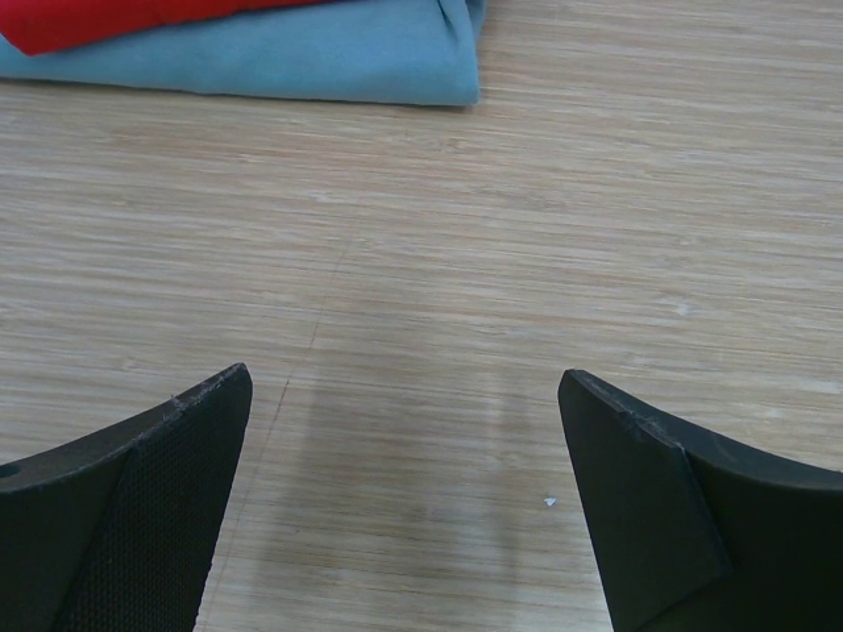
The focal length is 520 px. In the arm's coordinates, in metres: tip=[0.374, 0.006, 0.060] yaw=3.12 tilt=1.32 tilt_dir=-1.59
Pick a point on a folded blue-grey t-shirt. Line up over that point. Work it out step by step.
Folded blue-grey t-shirt: at (329, 59)
Going straight down, the gripper lands at: (413, 422)
Error right in the image ≈ -0.038 m
Error up in the image ≈ 0.157 m
Image right, in the arm's axes = (cos(yaw), sin(yaw)) = (cos(3.12), sin(3.12)) = (-1.000, 0.022)
Image up, in the arm's axes = (-sin(yaw), cos(yaw)) = (-0.022, -1.000)
Move = error right × image right + error up × image up = -0.038 × (-1.000, 0.022) + 0.157 × (-0.022, -1.000) = (0.035, -0.158) m
New position = tip + move = (0.374, 0.006) + (0.035, -0.158) = (0.409, -0.152) m
Length of the move = √(0.035² + (-0.158)²) = 0.162 m
Lined up before the move (within 0.02 m)? 0.162 ≥ 0.02, so no
